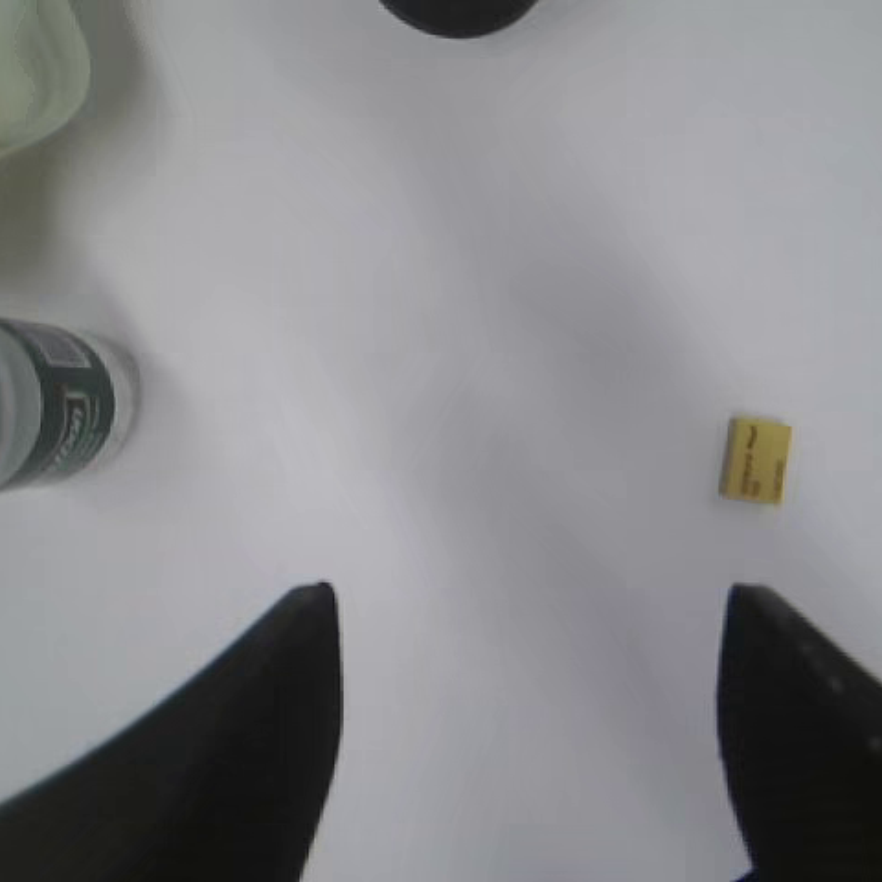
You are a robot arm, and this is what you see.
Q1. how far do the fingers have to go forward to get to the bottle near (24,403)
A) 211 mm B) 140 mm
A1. B

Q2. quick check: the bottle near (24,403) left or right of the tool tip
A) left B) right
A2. A

